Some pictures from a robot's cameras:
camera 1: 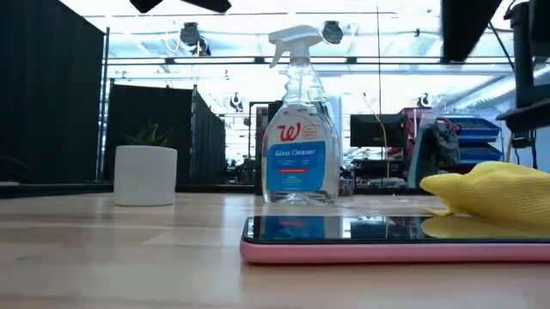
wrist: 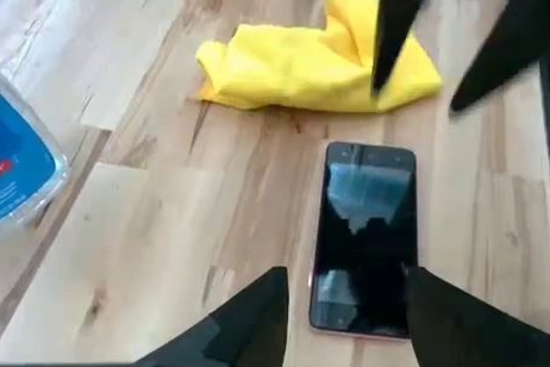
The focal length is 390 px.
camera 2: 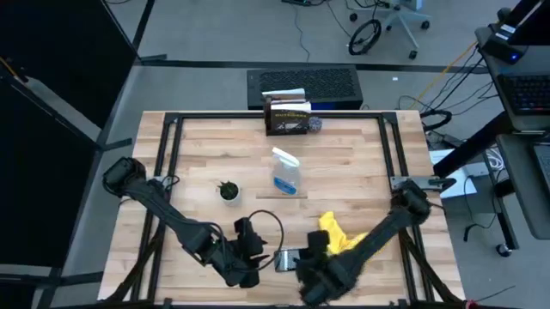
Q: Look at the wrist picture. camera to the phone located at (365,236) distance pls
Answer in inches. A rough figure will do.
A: around 11 in
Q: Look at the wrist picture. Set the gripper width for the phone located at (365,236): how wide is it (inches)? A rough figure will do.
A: around 3 in
